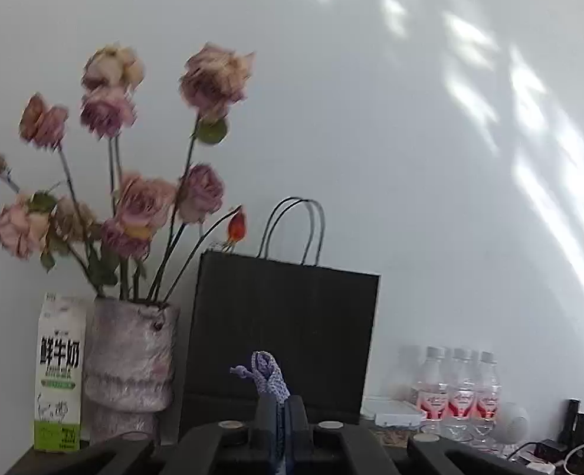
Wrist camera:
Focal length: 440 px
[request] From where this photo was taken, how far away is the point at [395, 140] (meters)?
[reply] 0.764 m
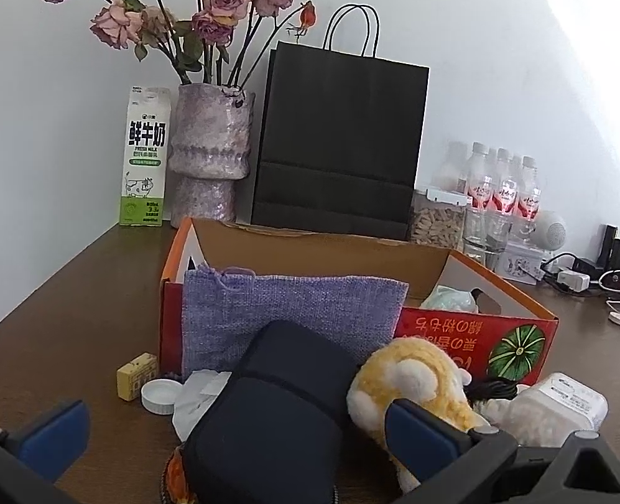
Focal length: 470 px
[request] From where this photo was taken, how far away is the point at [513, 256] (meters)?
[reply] 0.779 m
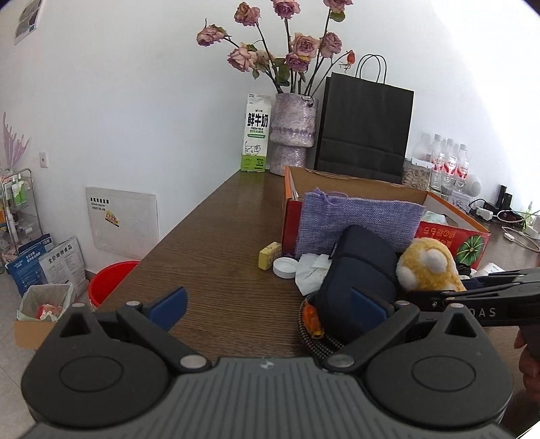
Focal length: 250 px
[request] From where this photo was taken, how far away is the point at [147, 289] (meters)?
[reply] 0.221 m
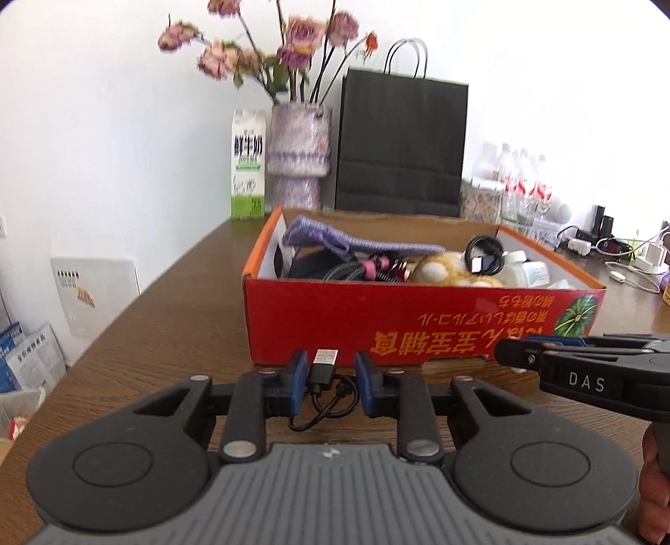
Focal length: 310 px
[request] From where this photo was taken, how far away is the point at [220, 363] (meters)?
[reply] 0.219 m
